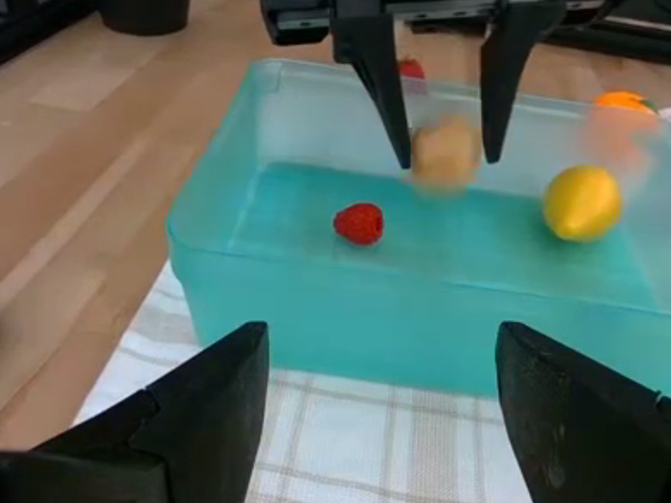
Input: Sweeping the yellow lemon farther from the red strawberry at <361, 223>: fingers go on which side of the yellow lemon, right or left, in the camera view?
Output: Left.
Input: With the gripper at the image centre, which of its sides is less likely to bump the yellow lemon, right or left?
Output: Left.
